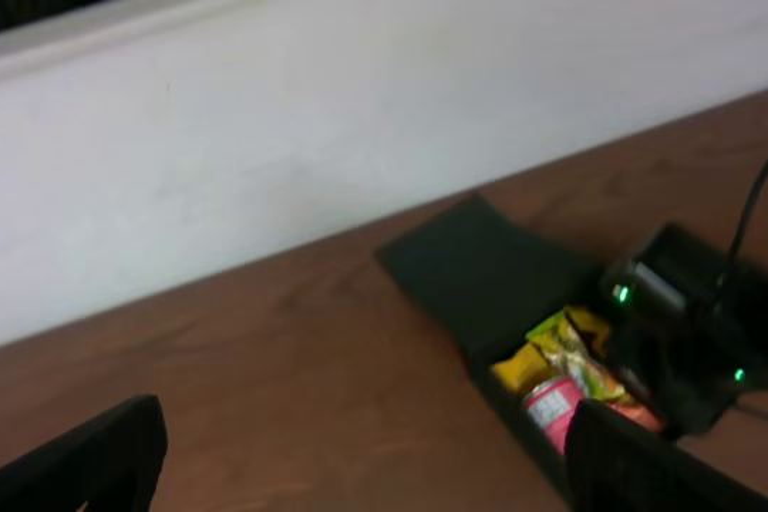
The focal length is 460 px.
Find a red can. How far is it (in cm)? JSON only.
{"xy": [552, 400], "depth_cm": 48.3}
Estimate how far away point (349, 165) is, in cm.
69.5
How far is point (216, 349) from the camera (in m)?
0.666
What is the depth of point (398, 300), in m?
0.663
